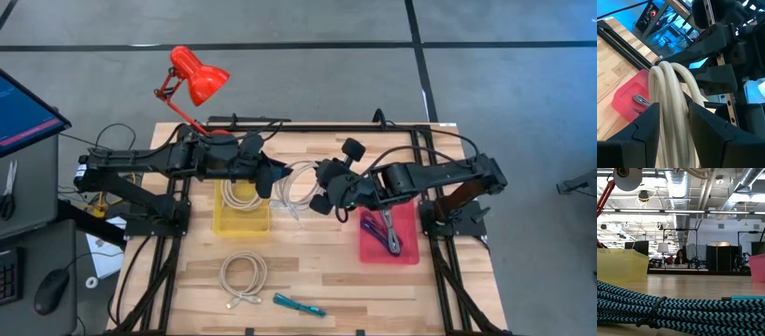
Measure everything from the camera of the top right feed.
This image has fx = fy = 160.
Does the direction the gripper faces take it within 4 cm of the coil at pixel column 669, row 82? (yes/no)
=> yes
